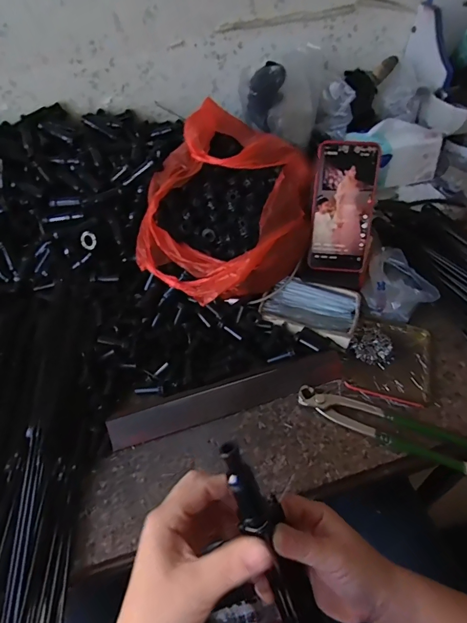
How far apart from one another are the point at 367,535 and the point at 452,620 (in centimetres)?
27.0

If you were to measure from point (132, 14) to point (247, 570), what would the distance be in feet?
2.45

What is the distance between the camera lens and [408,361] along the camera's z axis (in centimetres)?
52.0

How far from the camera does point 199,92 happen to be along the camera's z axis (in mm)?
734

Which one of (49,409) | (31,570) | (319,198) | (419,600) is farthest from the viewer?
(319,198)

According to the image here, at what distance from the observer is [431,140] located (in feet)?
2.29

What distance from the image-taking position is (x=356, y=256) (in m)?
0.54

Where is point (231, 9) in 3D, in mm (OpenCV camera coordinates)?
(-4, -506, 666)

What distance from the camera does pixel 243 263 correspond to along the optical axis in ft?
1.58

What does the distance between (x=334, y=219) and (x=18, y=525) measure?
0.50 metres

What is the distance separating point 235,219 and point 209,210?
0.04 meters

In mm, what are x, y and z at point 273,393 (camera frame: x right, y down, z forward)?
(51, 104, 506)

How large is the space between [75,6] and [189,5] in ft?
0.58

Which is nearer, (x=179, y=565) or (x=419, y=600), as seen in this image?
(x=179, y=565)

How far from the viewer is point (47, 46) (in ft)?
2.03

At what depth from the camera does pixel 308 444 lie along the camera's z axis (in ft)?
1.48

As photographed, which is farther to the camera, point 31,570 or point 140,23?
point 140,23

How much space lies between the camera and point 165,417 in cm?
46.0

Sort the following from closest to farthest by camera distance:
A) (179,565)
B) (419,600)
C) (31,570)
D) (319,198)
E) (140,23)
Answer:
(179,565), (419,600), (31,570), (319,198), (140,23)

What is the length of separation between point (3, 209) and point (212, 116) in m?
0.34

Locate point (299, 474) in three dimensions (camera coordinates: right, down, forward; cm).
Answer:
(7.1, 17.5, 42.7)

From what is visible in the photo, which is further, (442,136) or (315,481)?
(442,136)

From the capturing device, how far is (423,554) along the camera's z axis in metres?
0.54
